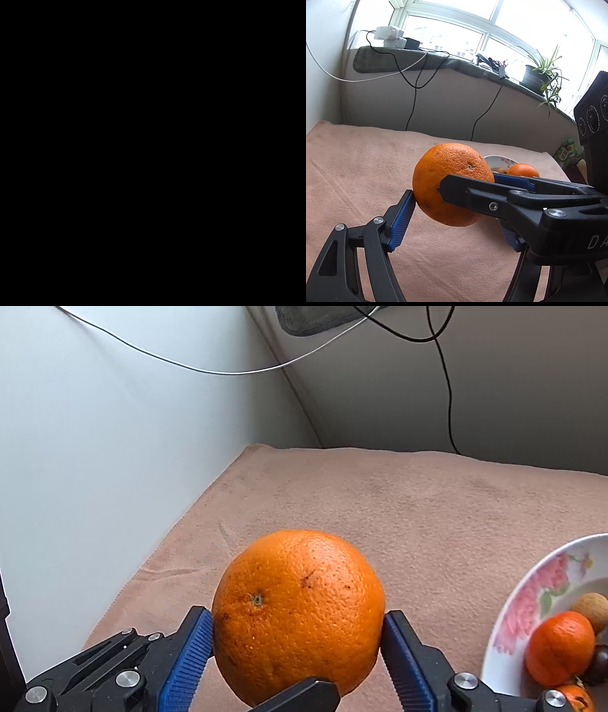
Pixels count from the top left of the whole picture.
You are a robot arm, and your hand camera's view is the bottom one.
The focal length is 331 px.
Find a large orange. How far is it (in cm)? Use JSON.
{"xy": [298, 616], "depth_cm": 10.0}
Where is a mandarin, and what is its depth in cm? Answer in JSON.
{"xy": [558, 647], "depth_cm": 11.1}
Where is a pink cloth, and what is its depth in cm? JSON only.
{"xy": [398, 513], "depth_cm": 27.2}
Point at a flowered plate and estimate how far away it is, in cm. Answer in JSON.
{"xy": [558, 567], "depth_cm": 14.8}
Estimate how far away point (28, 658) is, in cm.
27.3
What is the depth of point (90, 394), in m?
0.30
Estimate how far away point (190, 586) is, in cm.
33.3
